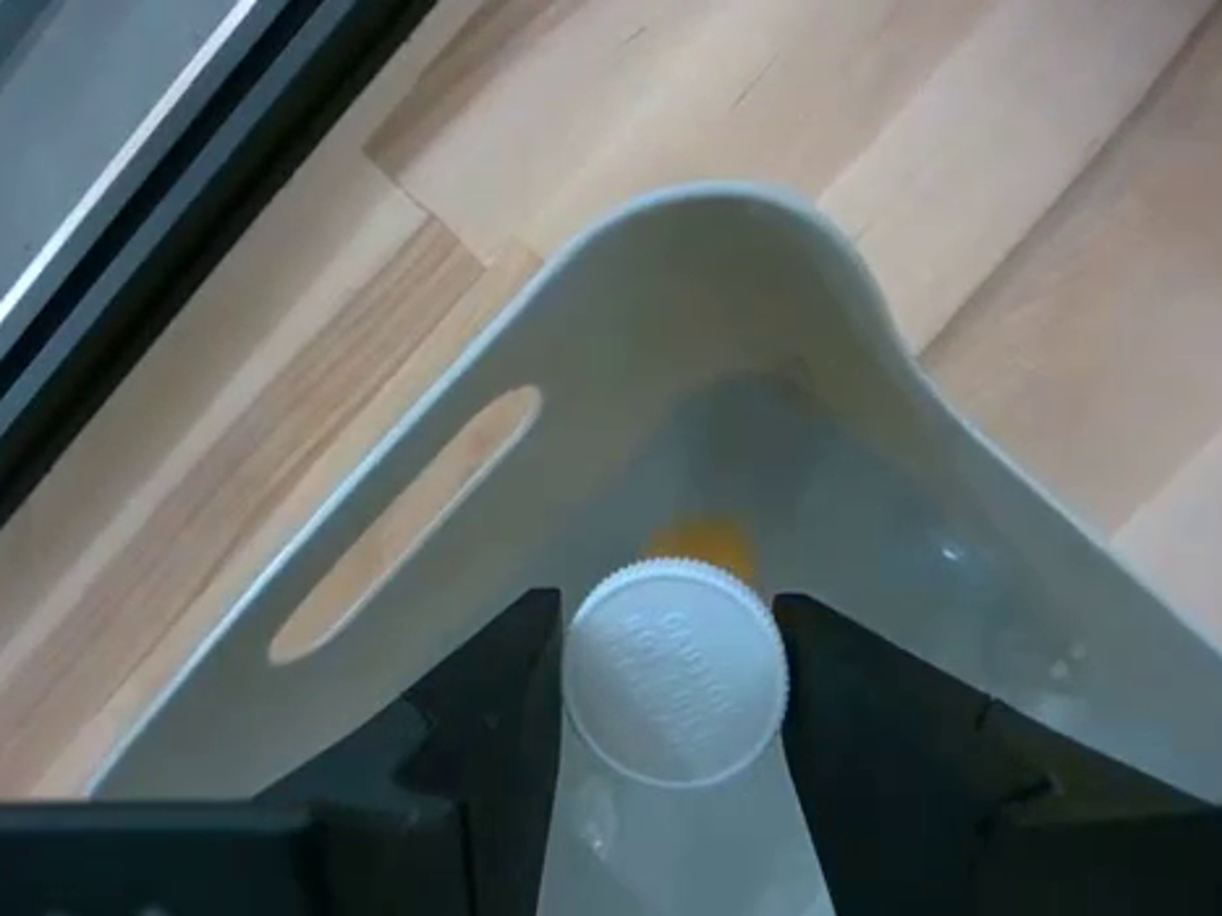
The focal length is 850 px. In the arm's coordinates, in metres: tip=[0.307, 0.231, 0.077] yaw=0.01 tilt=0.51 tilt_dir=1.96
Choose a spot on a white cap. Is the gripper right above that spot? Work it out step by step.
White cap: at (681, 687)
Spot straight below the gripper: (671, 626)
Offset right in the picture ≈ 0.002 m
Offset up in the picture ≈ -0.007 m
Picture right, in the arm's axes = (cos(yaw), sin(yaw)) = (cos(0.01), sin(0.01)) = (1.000, 0.010)
Picture up, in the arm's axes = (-sin(yaw), cos(yaw)) = (-0.010, 1.000)
Move = offset right · picture right + offset up · picture up = 0.002 · (1.000, 0.010) + (-0.007) · (-0.010, 1.000) = (0.002, -0.007) m
Goal = tip + move = (0.307, 0.231) + (0.002, -0.007) = (0.309, 0.224) m
Length of the move = √(0.002² + (-0.007)²) = 0.007 m
Lined up (within 0.02 m)? 0.007 < 0.02, so yes
